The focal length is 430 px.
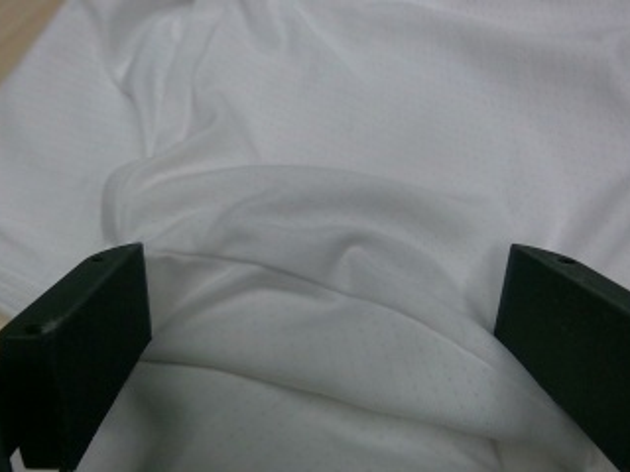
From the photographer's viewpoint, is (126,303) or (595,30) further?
(595,30)

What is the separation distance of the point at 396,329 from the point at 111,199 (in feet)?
0.279

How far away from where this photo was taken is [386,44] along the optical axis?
161 mm

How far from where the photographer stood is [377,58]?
0.520 ft

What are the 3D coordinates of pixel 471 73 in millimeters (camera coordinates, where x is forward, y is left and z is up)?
(152, -54, 57)

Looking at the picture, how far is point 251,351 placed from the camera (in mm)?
93

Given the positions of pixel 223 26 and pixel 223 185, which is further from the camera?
pixel 223 26

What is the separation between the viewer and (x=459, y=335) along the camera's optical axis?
0.321ft

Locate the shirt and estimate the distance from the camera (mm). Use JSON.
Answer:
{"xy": [361, 118], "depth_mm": 142}

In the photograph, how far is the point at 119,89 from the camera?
0.151 metres

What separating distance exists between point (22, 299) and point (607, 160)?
16.5 cm

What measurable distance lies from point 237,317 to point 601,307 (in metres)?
0.070

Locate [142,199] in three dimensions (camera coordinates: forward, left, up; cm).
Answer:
(11.7, 4.8, 1.0)

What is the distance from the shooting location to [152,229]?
0.371 feet

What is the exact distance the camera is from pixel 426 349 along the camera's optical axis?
0.314 ft

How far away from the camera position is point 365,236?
0.112 meters

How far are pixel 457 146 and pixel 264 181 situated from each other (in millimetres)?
61
